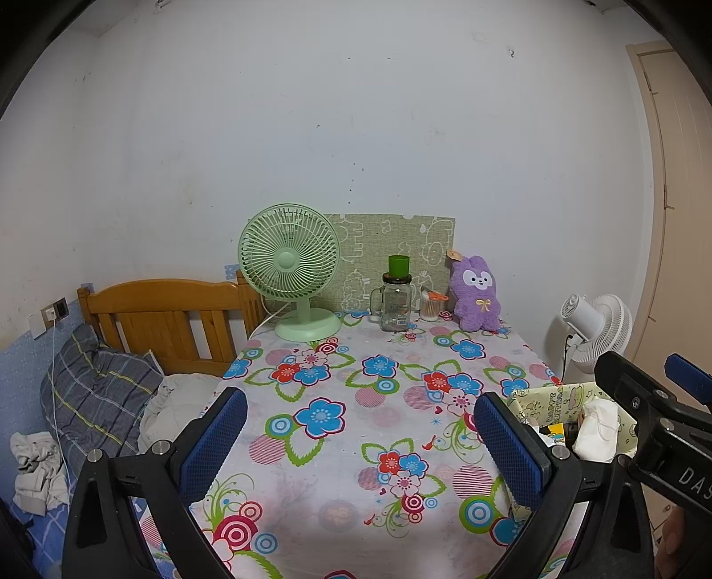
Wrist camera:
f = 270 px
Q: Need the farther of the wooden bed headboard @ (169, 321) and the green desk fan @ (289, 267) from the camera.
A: The wooden bed headboard
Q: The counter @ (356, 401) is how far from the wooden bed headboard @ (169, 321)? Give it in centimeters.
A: 75.9 centimeters
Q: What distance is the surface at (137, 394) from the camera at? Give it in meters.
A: 0.648 meters
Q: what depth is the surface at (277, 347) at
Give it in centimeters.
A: 62.8 centimeters
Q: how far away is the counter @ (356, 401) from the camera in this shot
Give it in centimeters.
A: 46.1 centimeters
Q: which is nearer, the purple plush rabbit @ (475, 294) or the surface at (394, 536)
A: The surface at (394, 536)
